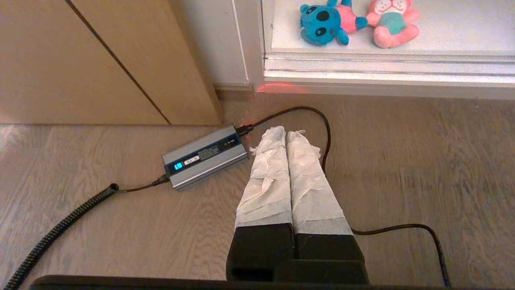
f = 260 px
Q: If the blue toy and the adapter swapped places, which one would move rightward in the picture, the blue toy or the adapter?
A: the adapter
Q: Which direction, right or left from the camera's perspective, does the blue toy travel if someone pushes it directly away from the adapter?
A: right
